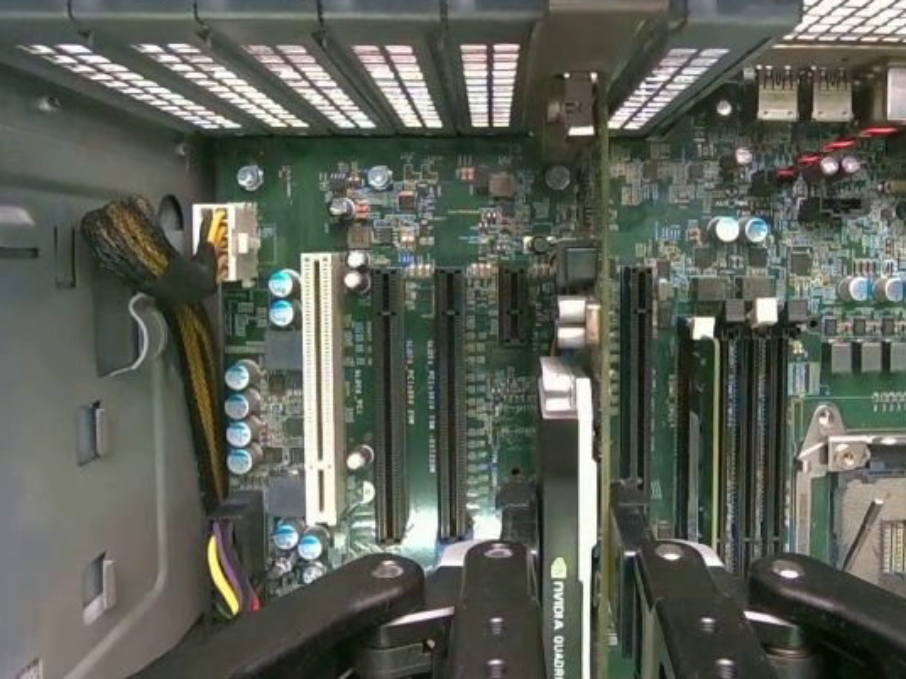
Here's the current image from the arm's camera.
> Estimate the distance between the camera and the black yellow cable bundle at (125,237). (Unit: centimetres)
14.9
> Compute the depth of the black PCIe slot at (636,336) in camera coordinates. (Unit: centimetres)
22.1
